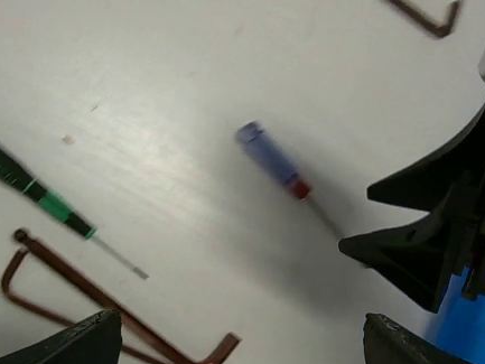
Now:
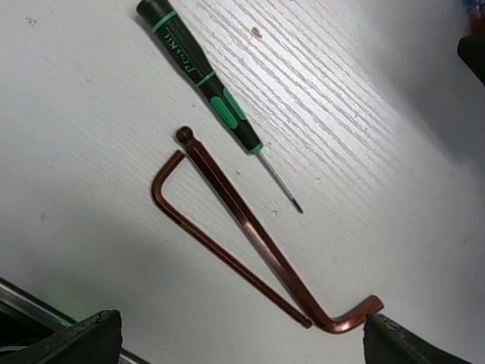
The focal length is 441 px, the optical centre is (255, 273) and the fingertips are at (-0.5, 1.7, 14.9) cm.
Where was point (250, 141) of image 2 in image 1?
[83, 229]
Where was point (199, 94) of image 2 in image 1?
[26, 199]
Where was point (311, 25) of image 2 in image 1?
[117, 125]
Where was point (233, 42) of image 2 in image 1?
[48, 151]
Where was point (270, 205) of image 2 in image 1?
[116, 278]
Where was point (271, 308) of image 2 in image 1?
out of view
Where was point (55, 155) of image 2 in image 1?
out of view
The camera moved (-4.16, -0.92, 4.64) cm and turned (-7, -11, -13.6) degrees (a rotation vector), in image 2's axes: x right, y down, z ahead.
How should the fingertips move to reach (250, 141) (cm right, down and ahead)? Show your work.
Match in image 1: (83, 229)
Lens distortion: small
With the camera's turn undone = (83, 229) rotated by (7, 11, 13.6) degrees = (192, 149)
Shift in x = 192 - 250 = -58 px
Pixels from centre = 192 - 255 = -63 px
Depth = (focal length × move right - pixels from centre × move ahead) / shift = (441 × (-4.16) - (-63) × 4.64) / (-58) = (-1834.56 - (-292.32)) / (-58) = -1542.24 / (-58) = 26.6 cm
Right of the camera = (x - centre x) × depth / focal length = (250 - 255) × 26.6 / 441 = -0.3 cm
Down from the camera = (y - centre y) × depth / focal length = (141 - 273) × 26.6 / 441 = -8.0 cm
Offset = (right, down, depth) - fingertips = (-0.3, -8.0, 26.6) - (-0.5, 1.7, 14.9) = (0.2, -9.7, 11.7) cm
Between the fingers? no
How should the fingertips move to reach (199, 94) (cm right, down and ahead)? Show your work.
Match in image 1: (26, 199)
Lens distortion: small
With the camera's turn undone = (26, 199) rotated by (7, 11, 13.6) degrees = (147, 109)
Shift in x = 147 - 199 = -52 px
Pixels from centre = 147 - 255 = -108 px
Depth = (focal length × move right - pixels from centre × move ahead) / shift = (441 × (-4.16) - (-108) × 4.64) / (-52) = (-1834.56 - (-501.12)) / (-52) = -1333.44 / (-52) = 25.6 cm
Right of the camera = (x - centre x) × depth / focal length = (199 - 255) × 25.6 / 441 = -3.3 cm
Down from the camera = (y - centre y) × depth / focal length = (94 - 273) × 25.6 / 441 = -10.4 cm
Offset = (right, down, depth) - fingertips = (-3.3, -10.4, 25.6) - (-0.5, 1.7, 14.9) = (-2.8, -12.1, 10.7) cm
Between the fingers? no
